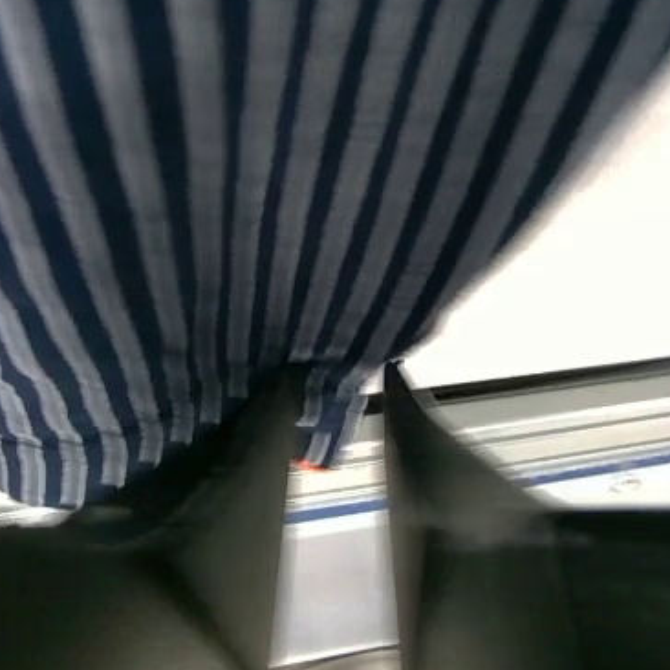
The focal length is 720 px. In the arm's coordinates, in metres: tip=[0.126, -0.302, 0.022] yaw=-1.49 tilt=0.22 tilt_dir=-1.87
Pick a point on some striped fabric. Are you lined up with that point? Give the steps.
Striped fabric: at (227, 101)
Spot straight below the gripper: (340, 371)
Error right in the image ≈ -0.011 m
Error up in the image ≈ 0.077 m
Image right, in the arm's axes = (cos(yaw), sin(yaw)) = (cos(-1.49), sin(-1.49)) = (0.081, -0.997)
Image up, in the arm's axes = (-sin(yaw), cos(yaw)) = (0.997, 0.081)
Move = error right * image right + error up * image up = -0.011 * (0.081, -0.997) + 0.077 * (0.997, 0.081) = (0.076, 0.017) m
Target = tip + move = (0.126, -0.302) + (0.076, 0.017) = (0.202, -0.285) m
Length of the move = sqrt(0.076^2 + 0.017^2) = 0.078 m
Lined up (within 0.02 m)? 0.078 >= 0.02, so no
